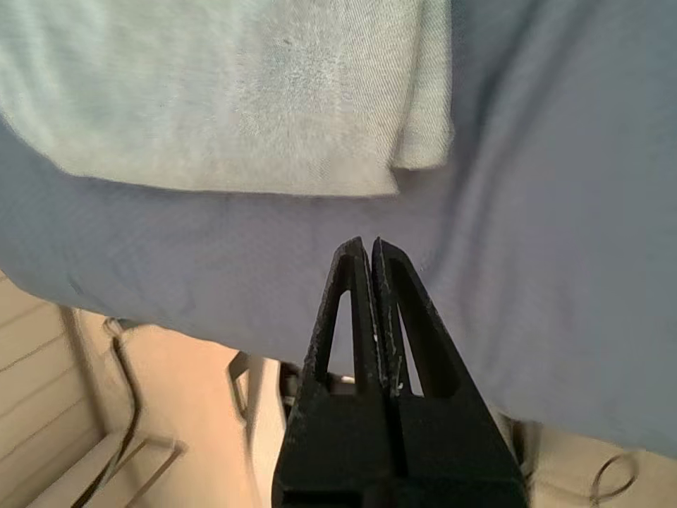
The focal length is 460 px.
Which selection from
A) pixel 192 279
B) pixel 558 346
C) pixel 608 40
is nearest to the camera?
pixel 608 40

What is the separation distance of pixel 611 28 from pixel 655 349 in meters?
0.154

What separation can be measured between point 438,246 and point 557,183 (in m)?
0.073

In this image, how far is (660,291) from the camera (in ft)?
0.709

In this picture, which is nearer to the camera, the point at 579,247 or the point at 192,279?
the point at 579,247

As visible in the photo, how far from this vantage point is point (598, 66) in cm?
19.0

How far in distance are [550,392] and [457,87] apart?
18.3 centimetres

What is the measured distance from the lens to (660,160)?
19.4 cm

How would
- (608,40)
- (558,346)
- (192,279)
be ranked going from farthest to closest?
(192,279), (558,346), (608,40)

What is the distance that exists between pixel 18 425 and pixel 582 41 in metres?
1.870

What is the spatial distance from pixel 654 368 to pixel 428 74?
0.616ft

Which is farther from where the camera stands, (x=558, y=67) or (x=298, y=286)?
(x=298, y=286)

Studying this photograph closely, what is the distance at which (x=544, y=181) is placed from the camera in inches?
8.67

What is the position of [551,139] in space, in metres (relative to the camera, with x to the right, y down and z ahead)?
(0.098, -0.053, 0.210)

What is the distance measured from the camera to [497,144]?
0.734 ft

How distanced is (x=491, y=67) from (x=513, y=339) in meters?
0.150

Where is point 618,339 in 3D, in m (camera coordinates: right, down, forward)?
(0.145, 0.044, 0.235)

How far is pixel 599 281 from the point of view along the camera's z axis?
0.228 meters

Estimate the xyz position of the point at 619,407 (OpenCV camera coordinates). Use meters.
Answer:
(0.156, 0.085, 0.251)

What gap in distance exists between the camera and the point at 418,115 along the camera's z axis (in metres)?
0.224

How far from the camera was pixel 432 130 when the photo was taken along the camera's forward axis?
0.227 meters

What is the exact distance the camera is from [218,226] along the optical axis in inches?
13.70
